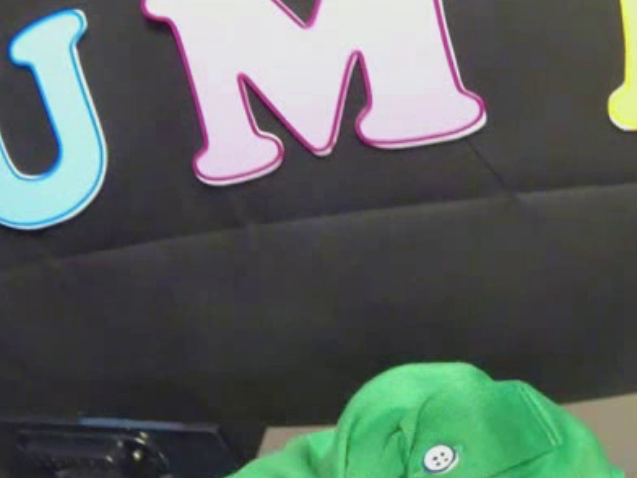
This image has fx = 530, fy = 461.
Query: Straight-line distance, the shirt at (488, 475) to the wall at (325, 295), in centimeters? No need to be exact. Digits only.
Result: 62
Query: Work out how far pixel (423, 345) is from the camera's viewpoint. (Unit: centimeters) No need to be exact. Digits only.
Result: 77
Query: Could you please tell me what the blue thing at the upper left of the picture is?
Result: It is a light blue cut-out letter that looks like a U.
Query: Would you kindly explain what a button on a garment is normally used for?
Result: It is normally used to fasten parts of a garment together.
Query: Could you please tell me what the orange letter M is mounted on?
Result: The M is actually pale pink-purple, on a black backing.
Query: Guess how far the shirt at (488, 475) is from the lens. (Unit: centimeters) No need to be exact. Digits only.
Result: 13
